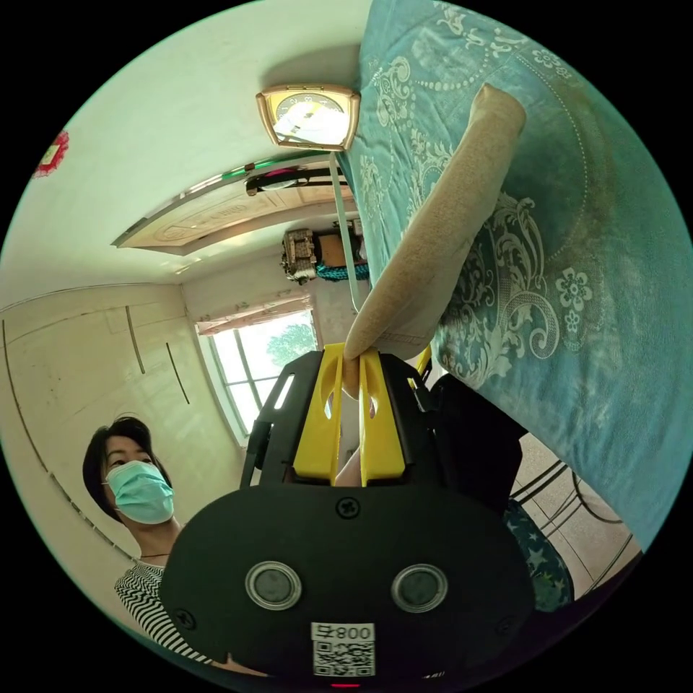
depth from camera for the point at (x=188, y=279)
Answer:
2.42 m
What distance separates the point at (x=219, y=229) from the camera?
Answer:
1.51 m
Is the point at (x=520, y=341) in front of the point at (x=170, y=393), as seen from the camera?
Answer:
Yep
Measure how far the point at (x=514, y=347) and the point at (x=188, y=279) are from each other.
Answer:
3.66 m
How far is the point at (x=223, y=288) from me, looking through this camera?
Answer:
2.56 m
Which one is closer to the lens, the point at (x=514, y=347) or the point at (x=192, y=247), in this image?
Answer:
The point at (x=514, y=347)
